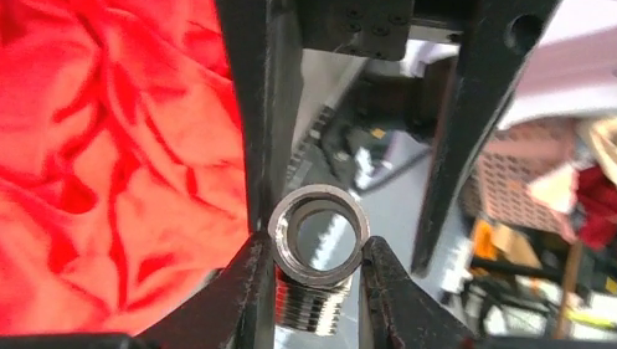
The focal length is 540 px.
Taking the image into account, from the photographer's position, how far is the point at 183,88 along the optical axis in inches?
13.30

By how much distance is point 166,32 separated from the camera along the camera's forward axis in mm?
322

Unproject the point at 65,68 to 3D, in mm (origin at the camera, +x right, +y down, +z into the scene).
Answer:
(-124, -54, 277)

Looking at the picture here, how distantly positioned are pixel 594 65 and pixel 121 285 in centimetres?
36.8

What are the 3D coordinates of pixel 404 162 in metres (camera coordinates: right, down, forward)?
(0.132, -0.017, 0.735)

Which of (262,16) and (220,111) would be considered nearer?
(262,16)

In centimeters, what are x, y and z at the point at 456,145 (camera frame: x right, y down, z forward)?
(4.1, -0.8, 14.8)

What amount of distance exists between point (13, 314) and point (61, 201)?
6.2 cm

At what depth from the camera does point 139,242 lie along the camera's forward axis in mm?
352

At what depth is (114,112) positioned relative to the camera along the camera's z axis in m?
0.304

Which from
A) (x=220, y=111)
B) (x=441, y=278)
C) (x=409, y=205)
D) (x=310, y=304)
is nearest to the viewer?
(x=310, y=304)

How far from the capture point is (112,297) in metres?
0.321

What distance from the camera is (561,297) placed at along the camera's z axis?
2.893 meters

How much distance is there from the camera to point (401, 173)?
2.402ft

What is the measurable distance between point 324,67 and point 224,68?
19.0 centimetres

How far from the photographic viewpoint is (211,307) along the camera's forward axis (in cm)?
9.1

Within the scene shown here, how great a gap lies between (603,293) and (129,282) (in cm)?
358.2

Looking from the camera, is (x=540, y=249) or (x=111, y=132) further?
(x=540, y=249)

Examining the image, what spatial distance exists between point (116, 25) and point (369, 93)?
1.120 feet

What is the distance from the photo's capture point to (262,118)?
0.510 feet

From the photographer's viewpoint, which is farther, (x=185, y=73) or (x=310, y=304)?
(x=185, y=73)

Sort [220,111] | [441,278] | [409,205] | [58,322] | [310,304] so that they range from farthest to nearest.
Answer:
1. [441,278]
2. [409,205]
3. [220,111]
4. [58,322]
5. [310,304]

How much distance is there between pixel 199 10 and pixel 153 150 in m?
0.099
